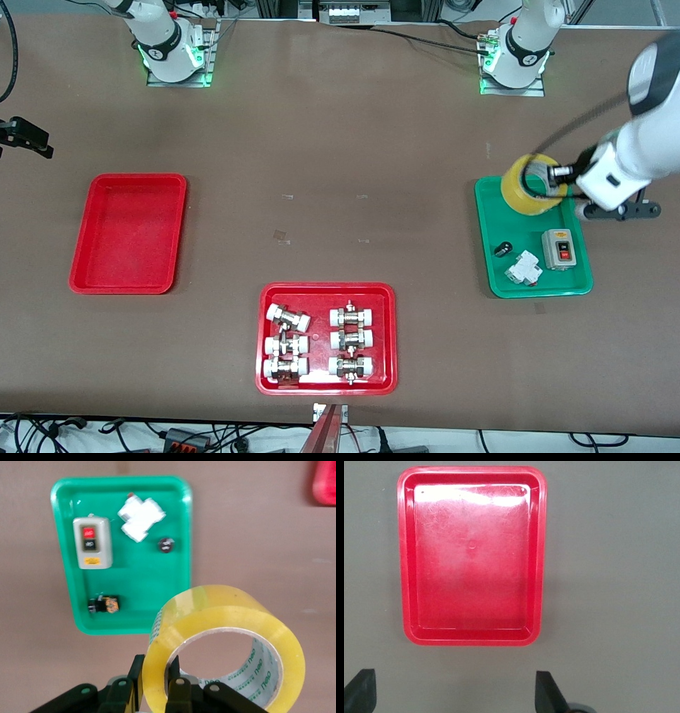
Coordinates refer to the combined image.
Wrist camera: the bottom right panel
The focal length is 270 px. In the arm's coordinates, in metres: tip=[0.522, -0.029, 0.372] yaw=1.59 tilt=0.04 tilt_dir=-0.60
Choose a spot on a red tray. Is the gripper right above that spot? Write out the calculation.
Red tray: pixel (473, 474)
Where the gripper would land: (473, 580)
Offset right in the picture ≈ 0.003 m
Offset up in the picture ≈ 0.194 m
Picture right, in the arm's axes = (cos(yaw), sin(yaw)) = (cos(1.59), sin(1.59)) = (-0.019, 1.000)
Picture up, in the arm's axes = (-sin(yaw), cos(yaw)) = (-1.000, -0.019)
Move = offset right * picture right + offset up * picture up = 0.003 * (-0.019, 1.000) + 0.194 * (-1.000, -0.019) = (-0.194, -0.001) m
Target = tip + move = (0.522, -0.029) + (-0.194, -0.001) = (0.328, -0.030) m
Distance to move = sqrt((-0.194)^2 + (-0.001)^2) = 0.194 m
Lined up (within 0.02 m)? 0.194 >= 0.02, so no
